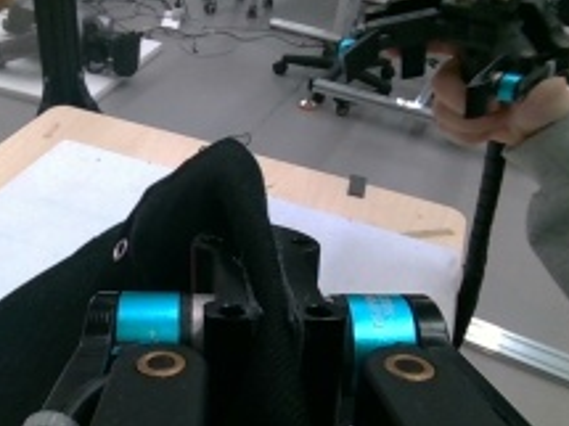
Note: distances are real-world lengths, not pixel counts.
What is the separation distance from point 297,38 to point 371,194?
7.533ft

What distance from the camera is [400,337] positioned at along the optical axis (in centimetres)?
8.6

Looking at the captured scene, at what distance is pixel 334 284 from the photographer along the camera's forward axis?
23.01 inches

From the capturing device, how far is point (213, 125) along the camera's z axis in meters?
2.097

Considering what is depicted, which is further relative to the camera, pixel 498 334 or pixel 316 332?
pixel 498 334

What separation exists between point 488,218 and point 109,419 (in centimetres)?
54.8

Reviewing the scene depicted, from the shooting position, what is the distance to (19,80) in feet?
7.093

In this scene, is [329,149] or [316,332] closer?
[316,332]

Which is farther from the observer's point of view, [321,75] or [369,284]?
[321,75]

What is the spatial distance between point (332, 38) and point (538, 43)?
2548 millimetres

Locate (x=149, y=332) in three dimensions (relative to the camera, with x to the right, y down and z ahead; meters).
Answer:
(-0.020, 0.018, 0.084)

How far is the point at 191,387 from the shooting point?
0.064 metres

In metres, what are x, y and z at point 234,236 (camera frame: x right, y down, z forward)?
(-0.009, 0.004, 0.101)

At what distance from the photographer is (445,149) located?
2.175m

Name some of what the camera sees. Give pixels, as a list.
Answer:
- black cloth [218,231]

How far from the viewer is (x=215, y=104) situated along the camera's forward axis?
2238 millimetres

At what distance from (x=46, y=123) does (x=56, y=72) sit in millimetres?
767

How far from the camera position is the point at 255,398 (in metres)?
0.079
